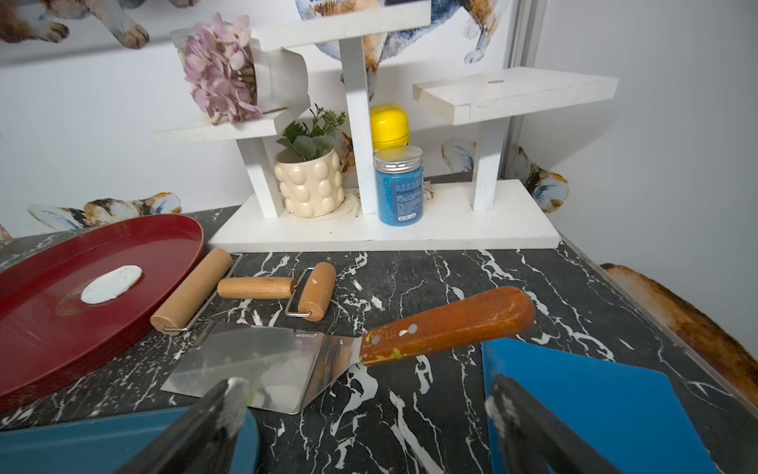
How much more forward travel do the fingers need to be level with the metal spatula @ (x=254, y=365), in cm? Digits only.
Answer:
10.7
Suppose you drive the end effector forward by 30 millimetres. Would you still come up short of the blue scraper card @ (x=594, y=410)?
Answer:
yep
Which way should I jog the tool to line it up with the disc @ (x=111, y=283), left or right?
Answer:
left
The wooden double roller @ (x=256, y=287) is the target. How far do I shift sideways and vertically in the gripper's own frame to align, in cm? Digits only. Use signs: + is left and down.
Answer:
[12.4, 8.6]
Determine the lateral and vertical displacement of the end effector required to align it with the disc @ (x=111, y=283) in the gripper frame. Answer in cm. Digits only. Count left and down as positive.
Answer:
[35.0, 12.1]
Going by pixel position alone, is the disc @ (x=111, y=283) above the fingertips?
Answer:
yep
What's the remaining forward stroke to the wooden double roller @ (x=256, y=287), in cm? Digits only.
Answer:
17.5
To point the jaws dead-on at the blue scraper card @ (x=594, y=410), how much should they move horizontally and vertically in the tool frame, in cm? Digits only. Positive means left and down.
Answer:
[-14.9, 8.4]
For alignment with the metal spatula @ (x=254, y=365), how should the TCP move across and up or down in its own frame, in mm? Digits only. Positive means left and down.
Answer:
[106, 118]
